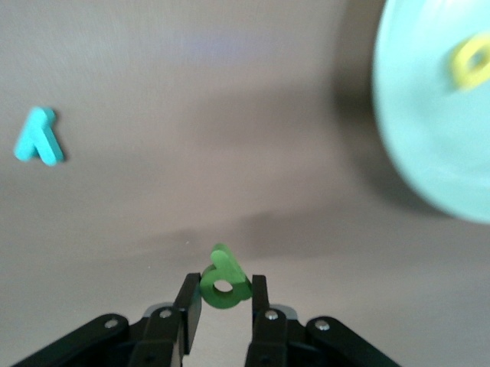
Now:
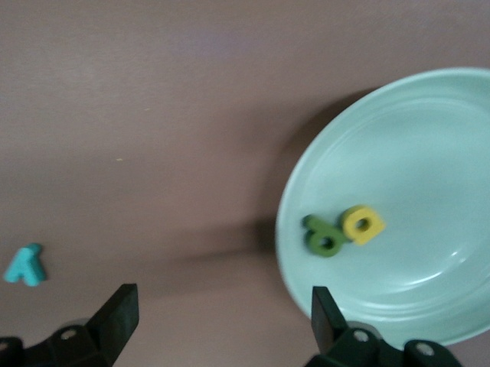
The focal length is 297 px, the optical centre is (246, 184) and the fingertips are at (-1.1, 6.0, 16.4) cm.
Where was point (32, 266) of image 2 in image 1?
[47, 137]
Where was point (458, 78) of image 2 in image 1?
out of view
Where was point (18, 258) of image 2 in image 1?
[30, 124]
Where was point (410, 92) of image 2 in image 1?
out of view
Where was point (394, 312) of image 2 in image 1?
out of view
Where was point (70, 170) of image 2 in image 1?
out of view
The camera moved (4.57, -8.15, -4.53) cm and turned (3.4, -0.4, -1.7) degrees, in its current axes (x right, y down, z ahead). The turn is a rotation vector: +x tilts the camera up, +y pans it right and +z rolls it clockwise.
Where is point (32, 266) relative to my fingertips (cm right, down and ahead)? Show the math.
Match in image 1: (47, 137)
Lens distortion: small
Without the rotation = (47, 137) rotated by (-3.4, 0.4, 1.7) degrees = (53, 149)
Parallax in y = 149 - 266 = -117 px
Pixels from centre = 149 - 184 = -35 px
Depth = (focal length × move down - pixels from centre × move ahead) / parallax = (297 × (-8.15) - (-35) × (-4.53)) / (-117) = (-2420.55 - 158.55) / (-117) = -2579.1 / (-117) = 22.0 cm
Right of the camera ≈ -16.1 cm
Down from the camera ≈ 6.1 cm
From the fingertips = (right, down, depth) - fingertips = (-16.1, 6.1, 22.0) - (-1.1, 6.0, 16.4) = (-15.0, 0.1, 5.6) cm
Between the fingers? no
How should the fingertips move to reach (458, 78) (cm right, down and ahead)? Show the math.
Match in image 1: out of view, so can't triangulate
Depth by eye ≈ 16.9 cm
Right of the camera ≈ 12.2 cm
Down from the camera ≈ -6.1 cm
From the fingertips = (right, down, depth) - fingertips = (12.2, -6.1, 16.9) - (-1.1, 6.0, 16.4) = (13.3, -12.1, 0.5) cm
Between the fingers? no
